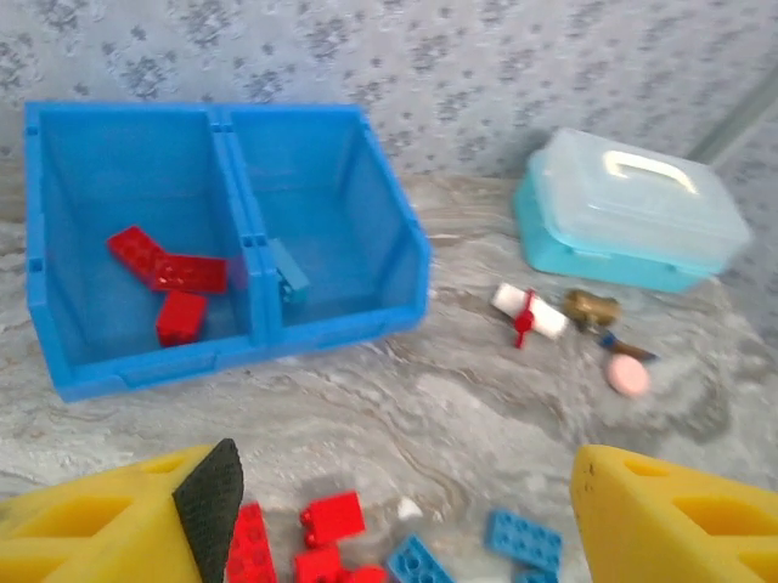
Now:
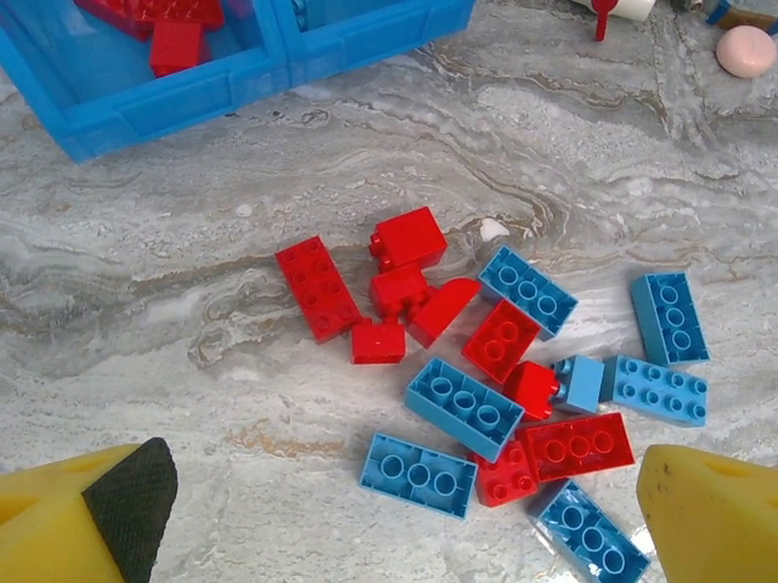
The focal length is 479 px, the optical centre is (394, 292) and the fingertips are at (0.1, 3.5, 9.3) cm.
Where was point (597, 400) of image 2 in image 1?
out of view
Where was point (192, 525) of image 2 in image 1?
out of view
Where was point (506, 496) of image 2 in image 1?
out of view
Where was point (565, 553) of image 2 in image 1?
out of view
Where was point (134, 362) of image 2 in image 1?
out of view
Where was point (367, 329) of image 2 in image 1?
out of view
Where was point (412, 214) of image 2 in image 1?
[341, 496]
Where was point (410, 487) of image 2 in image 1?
out of view
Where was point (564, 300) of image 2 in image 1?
out of view
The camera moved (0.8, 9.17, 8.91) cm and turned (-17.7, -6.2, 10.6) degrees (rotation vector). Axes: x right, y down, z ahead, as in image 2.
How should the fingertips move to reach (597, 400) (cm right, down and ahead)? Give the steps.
Match in image 1: out of view, so can't triangulate
Depth by eye ≈ 29.0 cm
Right of the camera = (x - centre x) * depth / focal length = (597 - 394) * 29.0 / 479 = 12.3 cm
Down from the camera = (y - centre y) * depth / focal length = (400 - 292) * 29.0 / 479 = 6.5 cm
From the fingertips = (right, down, depth) - fingertips = (12.3, 6.5, 29.0) - (0.1, 3.5, 9.3) = (12.2, 3.0, 19.7) cm
Between the fingers? no
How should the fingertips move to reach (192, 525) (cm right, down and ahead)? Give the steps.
Match in image 1: out of view, so can't triangulate
Depth by eye ≈ 27.2 cm
Right of the camera ≈ -11.6 cm
Down from the camera ≈ 13.4 cm
From the fingertips = (right, down, depth) - fingertips = (-11.6, 13.4, 27.2) - (0.1, 3.5, 9.3) = (-11.7, 9.9, 17.9) cm
Between the fingers? no
